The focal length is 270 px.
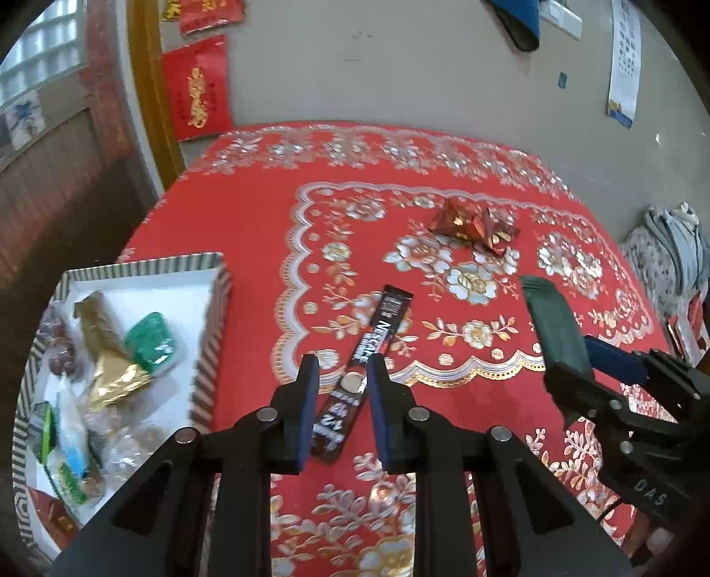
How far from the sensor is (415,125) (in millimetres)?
563

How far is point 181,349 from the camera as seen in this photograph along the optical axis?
0.632 feet

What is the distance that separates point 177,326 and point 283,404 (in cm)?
17.2

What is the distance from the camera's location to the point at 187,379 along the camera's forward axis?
17.8cm

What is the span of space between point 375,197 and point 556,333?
0.901 ft

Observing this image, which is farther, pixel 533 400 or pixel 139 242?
pixel 139 242

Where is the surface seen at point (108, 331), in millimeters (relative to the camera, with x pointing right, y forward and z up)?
(-181, 154, -31)

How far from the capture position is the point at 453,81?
0.462 meters

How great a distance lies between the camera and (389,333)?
20.7 centimetres

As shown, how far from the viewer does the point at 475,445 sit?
6.3cm

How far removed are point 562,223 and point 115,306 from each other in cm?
64.9

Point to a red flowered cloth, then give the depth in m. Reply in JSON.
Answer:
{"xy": [370, 510], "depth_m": 0.132}

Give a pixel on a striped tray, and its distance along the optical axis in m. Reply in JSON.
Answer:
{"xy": [212, 311], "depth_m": 0.186}

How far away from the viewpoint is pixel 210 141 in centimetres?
57.1

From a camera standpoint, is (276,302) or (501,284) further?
(501,284)

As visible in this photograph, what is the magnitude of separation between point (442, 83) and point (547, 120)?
0.338 meters

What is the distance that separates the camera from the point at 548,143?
1.762 ft

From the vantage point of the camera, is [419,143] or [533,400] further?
[419,143]

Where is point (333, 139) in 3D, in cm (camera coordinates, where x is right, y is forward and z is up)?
(-1.6, 47.1, 29.3)

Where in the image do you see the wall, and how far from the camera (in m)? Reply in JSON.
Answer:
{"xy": [400, 66], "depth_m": 0.448}

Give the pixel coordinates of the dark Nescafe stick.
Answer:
(360,363)
